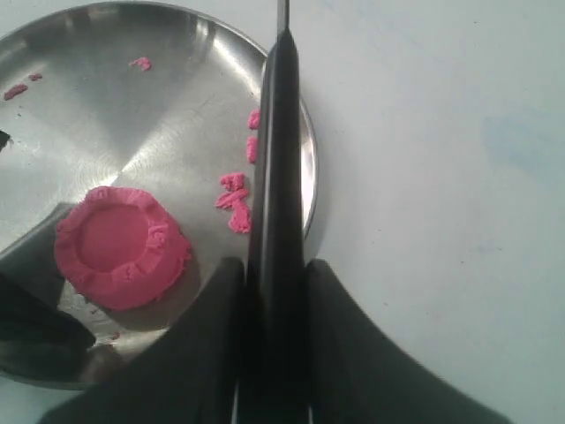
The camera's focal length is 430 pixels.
Operator: width of the pink dough (centimetres)?
Robot: about 7.0 cm
Operator: Distance of the round steel plate from the lens (centimetres)?
Robot: about 31.9 cm
Operator: Tell me: the black knife or the pink dough, which is nearer the camera?
Robot: the black knife
Operator: distance the round steel plate seen at (x=185, y=115) and the black knife seen at (x=275, y=167)
Report lengths in centimetres.
Robot: about 21.4 cm
